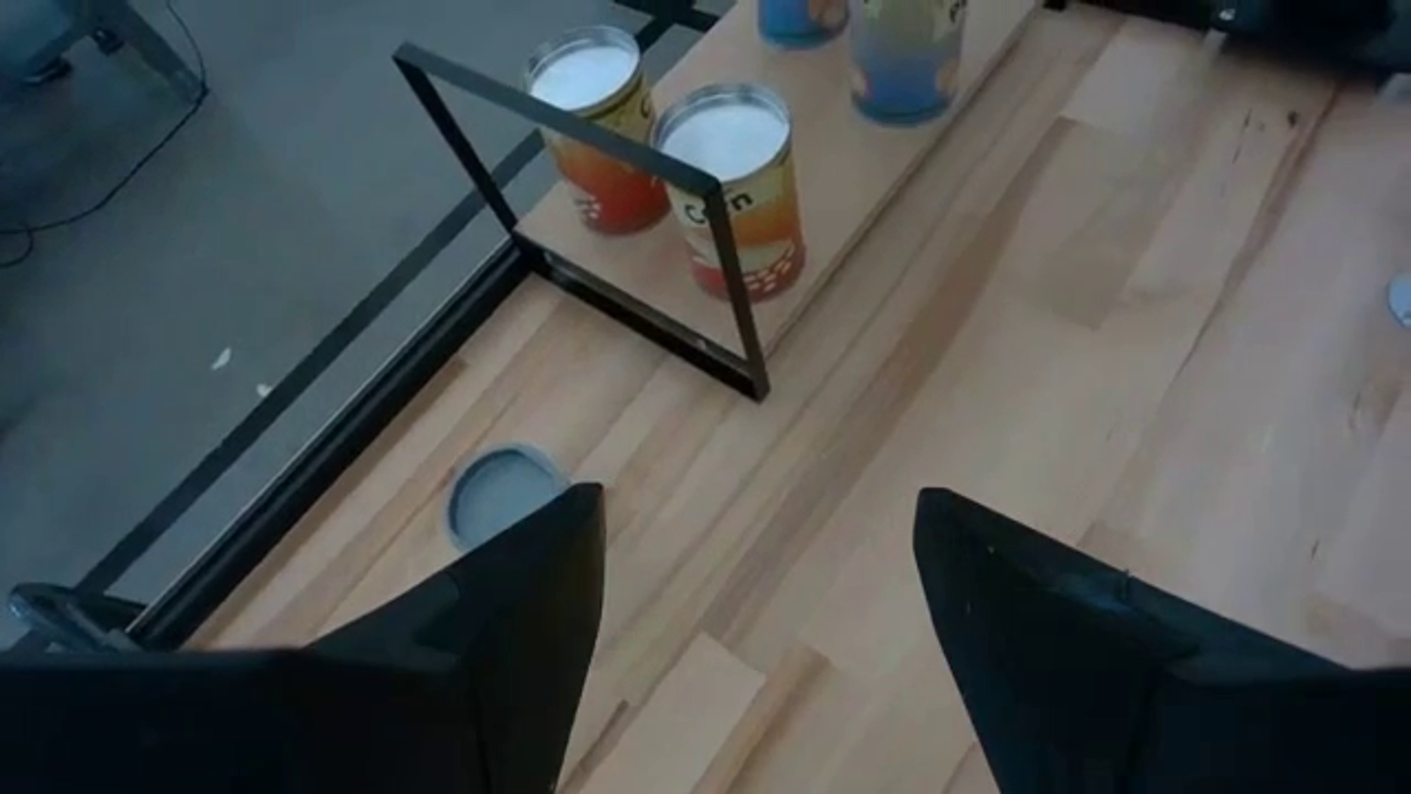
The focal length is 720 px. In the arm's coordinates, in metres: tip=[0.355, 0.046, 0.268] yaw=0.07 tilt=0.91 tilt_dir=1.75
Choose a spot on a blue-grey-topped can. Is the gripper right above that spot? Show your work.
Blue-grey-topped can: at (894, 102)
Where the gripper would land: (817, 745)
Offset right in the picture ≈ 0.081 m
Offset up in the picture ≈ 0.363 m
Picture right, in the arm's axes = (cos(yaw), sin(yaw)) = (cos(0.07), sin(0.07)) = (0.998, 0.070)
Picture up, in the arm's axes = (-sin(yaw), cos(yaw)) = (-0.070, 0.998)
Move = offset right * picture right + offset up * picture up = 0.081 * (0.998, 0.070) + 0.363 * (-0.070, 0.998) = (0.055, 0.368) m
Target = tip + move = (0.355, 0.046) + (0.055, 0.368) = (0.410, 0.414) m
Length of the move = sqrt(0.055^2 + 0.368^2) = 0.372 m
Lined up (within 0.02 m)? 0.372 >= 0.02, so no
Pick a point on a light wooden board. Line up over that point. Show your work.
Light wooden board: at (860, 155)
Where the gripper would land: (817, 745)
Offset right in the picture ≈ 0.056 m
Offset up in the picture ≈ 0.332 m
Picture right, in the arm's axes = (cos(yaw), sin(yaw)) = (cos(0.07), sin(0.07)) = (0.998, 0.070)
Picture up, in the arm's axes = (-sin(yaw), cos(yaw)) = (-0.070, 0.998)
Move = offset right * picture right + offset up * picture up = 0.056 * (0.998, 0.070) + 0.332 * (-0.070, 0.998) = (0.033, 0.335) m
Target = tip + move = (0.355, 0.046) + (0.033, 0.335) = (0.388, 0.381) m
Length of the move = sqrt(0.033^2 + 0.335^2) = 0.337 m
Lined up before the move (within 0.02 m)? 0.337 >= 0.02, so no
